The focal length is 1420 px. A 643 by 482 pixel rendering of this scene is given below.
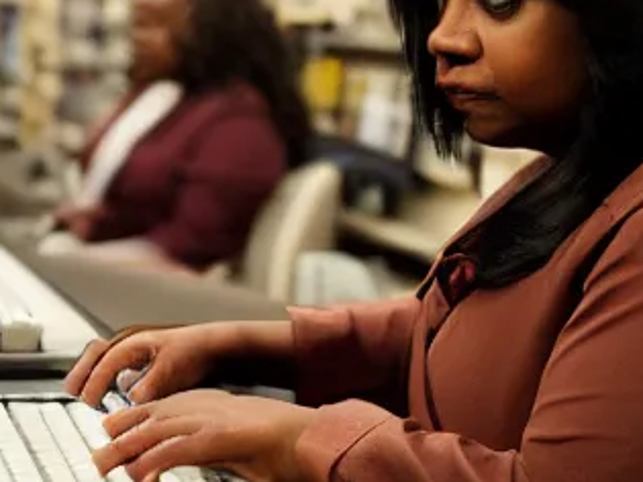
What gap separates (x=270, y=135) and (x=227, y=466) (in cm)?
345

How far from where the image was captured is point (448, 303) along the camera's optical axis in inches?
48.3

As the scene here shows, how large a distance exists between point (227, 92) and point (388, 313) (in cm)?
309

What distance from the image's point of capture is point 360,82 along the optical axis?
19.2 feet

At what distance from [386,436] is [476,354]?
0.16 metres

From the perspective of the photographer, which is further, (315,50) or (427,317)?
(315,50)

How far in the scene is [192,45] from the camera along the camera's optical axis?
4.44 m

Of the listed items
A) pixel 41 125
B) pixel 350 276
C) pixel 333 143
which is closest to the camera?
pixel 350 276

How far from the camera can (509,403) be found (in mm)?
1068

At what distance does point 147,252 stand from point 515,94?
333cm

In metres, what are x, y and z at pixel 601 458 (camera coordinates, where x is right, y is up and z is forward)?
(0.18, -0.14, 0.90)

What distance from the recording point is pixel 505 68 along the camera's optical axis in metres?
1.04

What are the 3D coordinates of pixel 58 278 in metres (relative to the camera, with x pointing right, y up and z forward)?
(-0.35, -0.05, 1.91)

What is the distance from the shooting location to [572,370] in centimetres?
95

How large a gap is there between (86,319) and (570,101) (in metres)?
0.64

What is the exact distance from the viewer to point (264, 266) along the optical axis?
171 inches

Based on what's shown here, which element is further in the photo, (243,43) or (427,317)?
(243,43)

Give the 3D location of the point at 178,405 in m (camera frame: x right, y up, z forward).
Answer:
(-0.10, -0.12, 1.03)

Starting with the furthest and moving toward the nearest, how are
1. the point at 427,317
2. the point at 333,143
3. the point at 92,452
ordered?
the point at 333,143
the point at 427,317
the point at 92,452

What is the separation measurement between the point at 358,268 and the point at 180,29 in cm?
94

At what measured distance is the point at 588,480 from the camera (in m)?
0.90

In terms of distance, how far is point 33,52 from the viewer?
8.46m

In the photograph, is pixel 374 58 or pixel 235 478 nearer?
pixel 235 478
